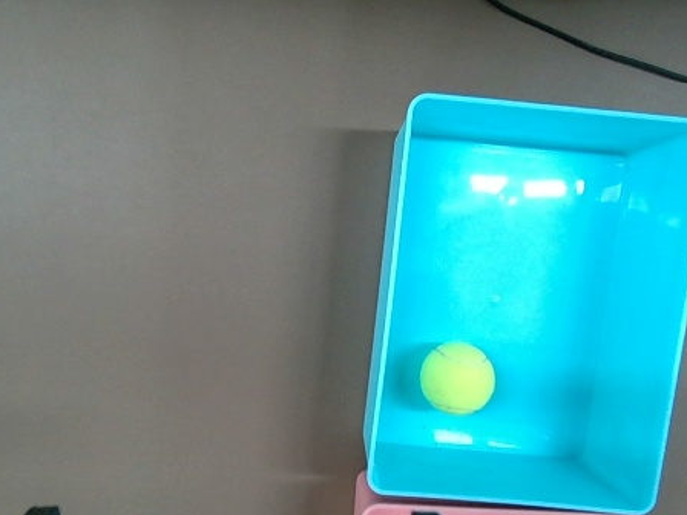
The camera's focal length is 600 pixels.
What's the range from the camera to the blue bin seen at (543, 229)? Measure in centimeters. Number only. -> 55.7
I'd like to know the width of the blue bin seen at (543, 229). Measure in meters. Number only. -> 0.244
